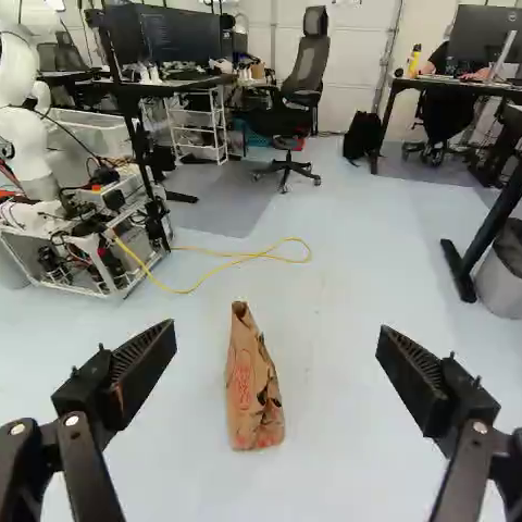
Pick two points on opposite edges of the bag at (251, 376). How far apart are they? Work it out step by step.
Real size ≈ 44.3 cm
Edge pixels: (244, 303), (258, 447)
Apparent size = √((258 - 244)² + (447 - 303)²) = 145 px
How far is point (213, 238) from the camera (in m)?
1.760
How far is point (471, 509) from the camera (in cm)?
7.6
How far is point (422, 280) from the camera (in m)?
1.474
